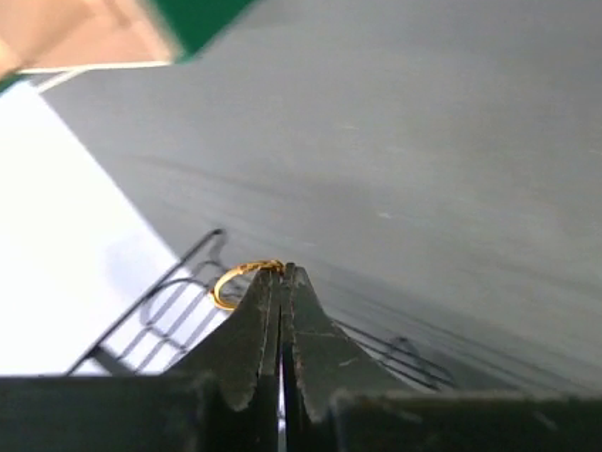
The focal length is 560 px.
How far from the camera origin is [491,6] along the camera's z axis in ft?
0.564

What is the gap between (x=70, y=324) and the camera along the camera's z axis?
660mm

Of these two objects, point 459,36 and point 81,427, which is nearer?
point 81,427

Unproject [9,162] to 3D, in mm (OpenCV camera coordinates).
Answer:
(-311, -67, 574)

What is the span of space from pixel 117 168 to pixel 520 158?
45.7cm

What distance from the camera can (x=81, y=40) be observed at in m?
0.276

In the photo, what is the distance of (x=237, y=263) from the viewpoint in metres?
0.562

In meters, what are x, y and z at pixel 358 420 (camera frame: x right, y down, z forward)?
(0.003, 0.011, 0.033)

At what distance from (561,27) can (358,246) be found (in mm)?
214

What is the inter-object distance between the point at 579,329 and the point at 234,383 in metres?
0.252

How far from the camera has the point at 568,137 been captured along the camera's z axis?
0.633 feet

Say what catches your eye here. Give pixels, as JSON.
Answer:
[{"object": "thin gold-coloured ring", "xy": [240, 283]}]

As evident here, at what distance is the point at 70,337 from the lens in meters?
0.663

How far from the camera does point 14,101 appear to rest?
1.849 ft

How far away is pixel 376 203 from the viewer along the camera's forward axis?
1.006 ft

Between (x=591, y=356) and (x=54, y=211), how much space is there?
547 mm

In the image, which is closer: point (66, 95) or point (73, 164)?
point (66, 95)

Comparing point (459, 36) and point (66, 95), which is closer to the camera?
point (459, 36)
